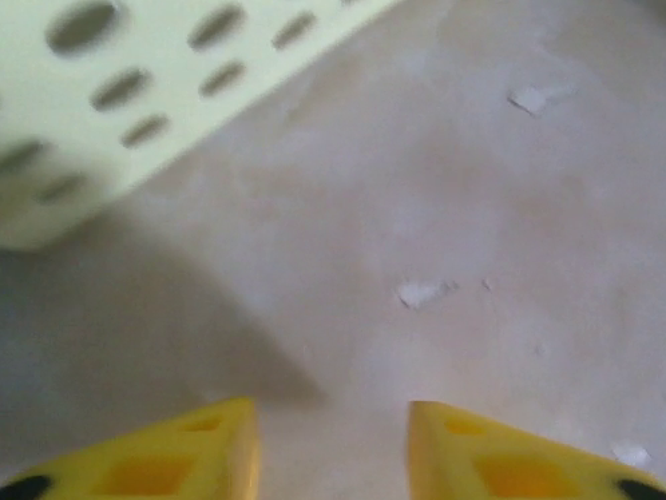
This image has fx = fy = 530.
Point 610,484 sits 6.4 centimetres from the camera.
Out of the bare counter @ 511,257 and point 504,473, closest to the camera is point 504,473.
Measured from the camera, point 339,309 is 10.3 centimetres away.
Point 348,465 is at a depth of 9.9 centimetres.
Measured from the camera, point 348,87 is 11.1 centimetres away.
Taking depth into account, point 339,309 and point 330,102 are 4.3 centimetres apart.
Depth-wise, of point 330,102 and point 145,448, the nearer is point 145,448.
